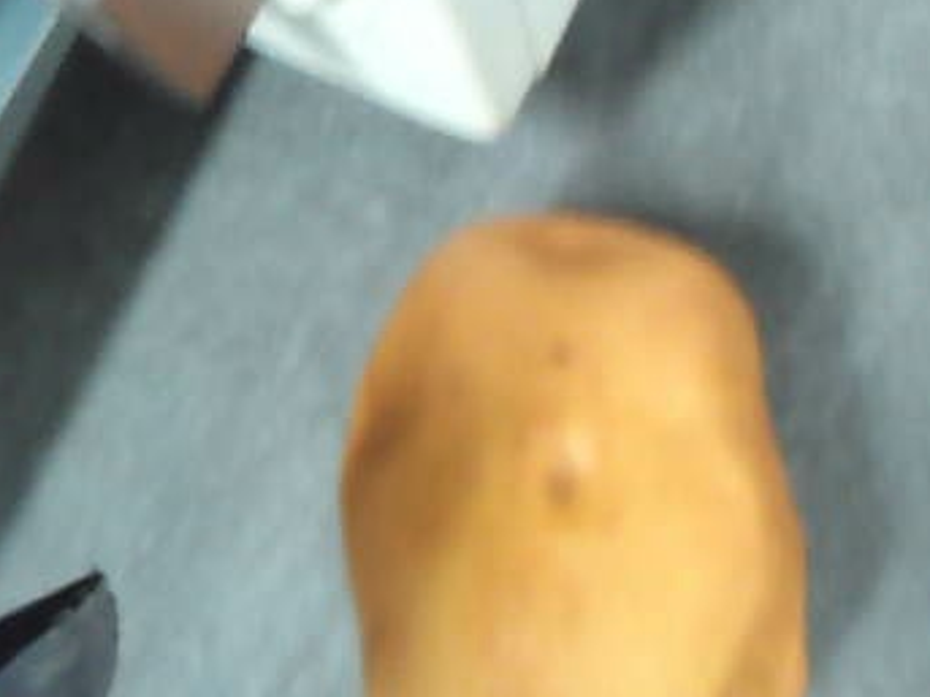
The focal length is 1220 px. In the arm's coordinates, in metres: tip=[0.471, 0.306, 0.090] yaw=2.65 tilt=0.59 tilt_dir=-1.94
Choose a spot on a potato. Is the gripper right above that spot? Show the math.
Potato: pixel (576, 554)
Going straight down, the gripper lands at: (564, 608)
Gap right in the picture ≈ 0.001 m
Gap up in the picture ≈ 0.006 m
Picture right, in the arm's axes = (cos(yaw), sin(yaw)) = (cos(2.65), sin(2.65)) = (-0.882, 0.472)
Picture up, in the arm's axes = (-sin(yaw), cos(yaw)) = (-0.472, -0.882)
Move = gap right × picture right + gap up × picture up = 0.001 × (-0.882, 0.472) + 0.006 × (-0.472, -0.882) = (-0.004, -0.005) m
Goal = tip + move = (0.471, 0.306) + (-0.004, -0.005) = (0.467, 0.301) m
Distance to move = √((-0.004)² + (-0.005)²) = 0.006 m
Lined up (within 0.02 m)? 0.006 < 0.02, so yes
